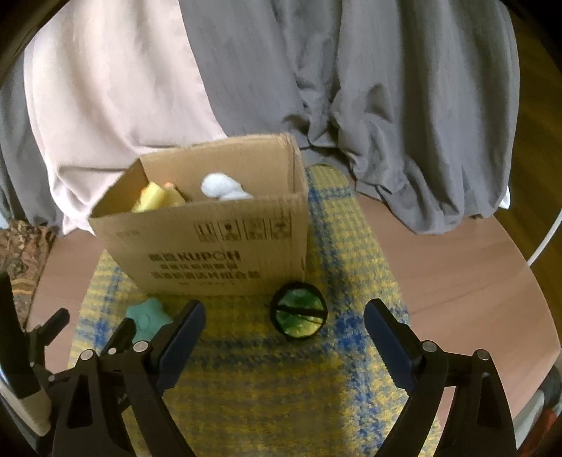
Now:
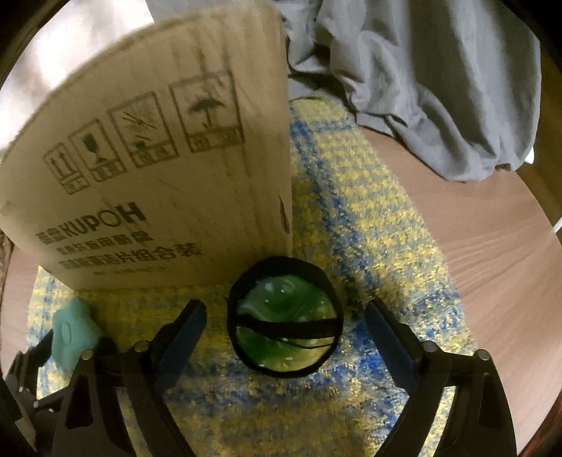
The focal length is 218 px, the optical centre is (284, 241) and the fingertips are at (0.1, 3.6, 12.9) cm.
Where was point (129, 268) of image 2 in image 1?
[210, 281]
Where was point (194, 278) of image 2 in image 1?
[246, 292]
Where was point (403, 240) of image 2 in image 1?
[372, 277]
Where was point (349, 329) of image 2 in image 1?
[332, 324]
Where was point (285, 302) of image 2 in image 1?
[300, 300]
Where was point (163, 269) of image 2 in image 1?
[233, 284]
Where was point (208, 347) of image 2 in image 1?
[252, 330]
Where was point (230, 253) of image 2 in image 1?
[274, 278]
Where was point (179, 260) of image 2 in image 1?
[246, 280]
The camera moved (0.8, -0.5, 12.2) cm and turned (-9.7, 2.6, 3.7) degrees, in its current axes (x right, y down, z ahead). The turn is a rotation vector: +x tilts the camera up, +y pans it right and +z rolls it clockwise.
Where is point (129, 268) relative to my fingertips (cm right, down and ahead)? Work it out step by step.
Match in image 1: (210, 281)
Lens distortion: too large to triangulate
Depth ~ 11.3 cm
Right of the camera ~ -10.0 cm
Down from the camera ~ 1.7 cm
Offset = (right, down, depth) - fingertips = (-10.0, 1.7, 11.3) - (0.1, 3.6, 12.9) = (-10.1, -1.9, -1.6) cm
Between the fingers? no
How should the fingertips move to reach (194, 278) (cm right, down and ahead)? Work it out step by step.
Match in image 1: (246, 292)
Lens distortion: too large to triangulate
Depth ~ 13.4 cm
Right of the camera ~ -5.9 cm
Down from the camera ~ 2.4 cm
Offset = (right, down, depth) - fingertips = (-5.9, 2.4, 13.4) - (0.1, 3.6, 12.9) = (-6.0, -1.2, 0.5) cm
Between the fingers? no
